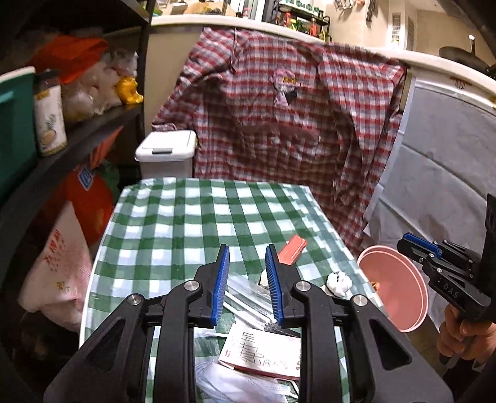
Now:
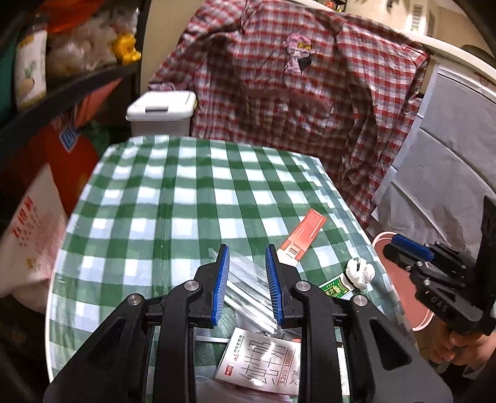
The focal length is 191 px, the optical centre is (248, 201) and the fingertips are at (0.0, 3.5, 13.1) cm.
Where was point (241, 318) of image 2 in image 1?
[240, 321]
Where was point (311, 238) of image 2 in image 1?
[293, 258]
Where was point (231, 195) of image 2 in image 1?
[230, 227]
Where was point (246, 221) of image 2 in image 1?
[242, 248]
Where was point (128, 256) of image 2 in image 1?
[151, 278]
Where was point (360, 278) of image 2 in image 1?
[338, 288]
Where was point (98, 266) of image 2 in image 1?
[127, 286]
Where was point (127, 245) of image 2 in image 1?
[150, 270]
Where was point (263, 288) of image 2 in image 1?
[257, 299]
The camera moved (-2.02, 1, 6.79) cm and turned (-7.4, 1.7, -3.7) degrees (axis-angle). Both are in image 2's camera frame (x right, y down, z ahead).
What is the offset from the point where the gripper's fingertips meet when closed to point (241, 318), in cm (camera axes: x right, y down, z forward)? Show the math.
In image 1: (240, 321)
Lens distortion: too large to triangulate
Depth by eye ~ 16.1 cm
Right of the camera ~ -0.7 cm
Down from the camera ~ 11.4 cm
Offset = (right, down, depth) - fingertips = (-0.7, 11.4, 16.1) - (0.0, 3.5, 13.1) = (-0.7, 7.9, 3.0) cm
Between the fingers? no
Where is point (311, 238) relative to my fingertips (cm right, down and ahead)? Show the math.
In image 1: (293, 258)
Lens distortion: small
With the camera's turn undone = (293, 258) rotated by (7.4, -1.7, 3.7) degrees = (283, 234)
Disparity in x = 283 - 311 = -28 px
Pixels from centre = 283 - 248 = 35 px
Depth = (focal length * move right - pixels from centre * move ahead) / disparity = (191 * (-2.02) - 35 * 6.79) / (-28) = (-385.82 - 237.65) / (-28) = -623.47 / (-28) = 22.3 cm
Right of the camera ~ 7.7 cm
Down from the camera ~ 4.5 cm
Offset = (right, down, depth) - fingertips = (7.7, 4.5, 22.3) - (0.0, 3.5, 13.1) = (7.7, 1.0, 9.2) cm
Between the fingers? no
